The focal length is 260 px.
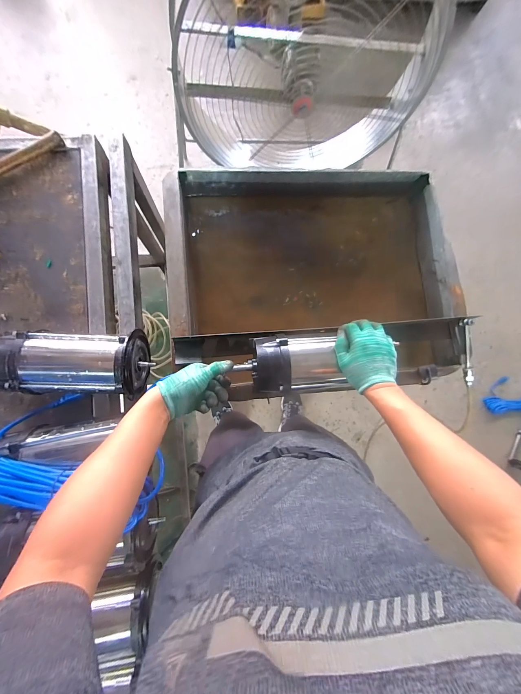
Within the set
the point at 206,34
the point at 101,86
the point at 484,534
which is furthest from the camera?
the point at 101,86

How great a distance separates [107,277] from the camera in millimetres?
625

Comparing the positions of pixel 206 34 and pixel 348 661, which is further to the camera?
pixel 206 34

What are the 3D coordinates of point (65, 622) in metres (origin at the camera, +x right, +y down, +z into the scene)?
(-0.169, 0.239, 0.223)

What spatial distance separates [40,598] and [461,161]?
97.09 inches

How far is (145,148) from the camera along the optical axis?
141.1cm

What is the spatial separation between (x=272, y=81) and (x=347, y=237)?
0.55 m

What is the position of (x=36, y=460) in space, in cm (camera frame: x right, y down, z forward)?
(-38.4, 19.4, 44.2)

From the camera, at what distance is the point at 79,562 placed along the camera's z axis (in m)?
0.28

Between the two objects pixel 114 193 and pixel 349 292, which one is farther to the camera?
pixel 349 292

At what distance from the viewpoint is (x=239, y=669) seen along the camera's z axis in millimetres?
147

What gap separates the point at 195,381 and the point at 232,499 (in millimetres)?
193

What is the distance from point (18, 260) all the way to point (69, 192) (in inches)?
7.81

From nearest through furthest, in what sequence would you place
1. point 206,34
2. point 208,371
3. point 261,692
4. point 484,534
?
point 261,692 → point 484,534 → point 208,371 → point 206,34

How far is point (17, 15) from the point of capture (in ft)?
4.52

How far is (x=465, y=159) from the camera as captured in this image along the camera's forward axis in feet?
5.29

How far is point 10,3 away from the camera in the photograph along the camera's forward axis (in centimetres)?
136.7

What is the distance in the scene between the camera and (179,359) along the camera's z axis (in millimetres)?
575

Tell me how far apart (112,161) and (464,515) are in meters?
0.95

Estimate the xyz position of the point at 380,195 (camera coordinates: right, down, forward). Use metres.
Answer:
(0.364, -0.457, 0.776)

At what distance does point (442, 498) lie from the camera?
0.35 metres

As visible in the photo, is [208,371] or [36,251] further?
[36,251]

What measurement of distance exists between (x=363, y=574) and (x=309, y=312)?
27.54 inches
